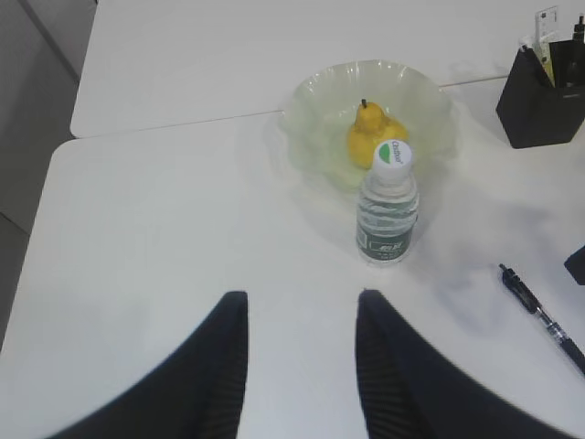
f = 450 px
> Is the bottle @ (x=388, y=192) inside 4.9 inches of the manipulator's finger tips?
no
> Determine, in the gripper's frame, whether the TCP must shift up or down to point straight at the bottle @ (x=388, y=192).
down
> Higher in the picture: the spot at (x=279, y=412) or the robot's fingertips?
the robot's fingertips
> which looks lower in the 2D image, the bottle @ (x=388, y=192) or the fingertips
the fingertips
